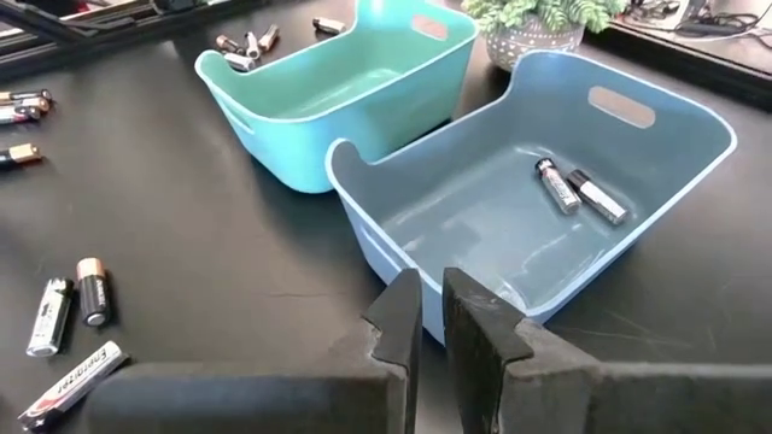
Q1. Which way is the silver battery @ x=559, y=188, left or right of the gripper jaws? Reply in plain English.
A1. Relative to my fingers, the silver battery @ x=559, y=188 is on my right.

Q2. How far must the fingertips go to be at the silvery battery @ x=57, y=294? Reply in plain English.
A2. The silvery battery @ x=57, y=294 sits 254 millimeters from the gripper's fingertips.

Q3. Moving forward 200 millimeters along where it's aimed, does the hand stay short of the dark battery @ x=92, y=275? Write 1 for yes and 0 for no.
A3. 0

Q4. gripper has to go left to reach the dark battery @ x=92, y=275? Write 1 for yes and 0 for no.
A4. 1

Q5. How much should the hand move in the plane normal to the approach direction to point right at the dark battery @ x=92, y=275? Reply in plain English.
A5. The in-plane displacement from the gripper axis to the dark battery @ x=92, y=275 amounts to 201 millimeters left and 66 millimeters down.

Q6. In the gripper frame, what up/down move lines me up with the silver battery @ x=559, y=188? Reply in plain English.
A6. The up/down offset of the silver battery @ x=559, y=188 from the tool axis, in the end effector's frame, is 24 millimeters down.

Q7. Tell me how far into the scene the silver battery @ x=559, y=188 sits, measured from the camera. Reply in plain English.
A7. Seen from the camera, the silver battery @ x=559, y=188 lies at a depth of 280 millimeters.

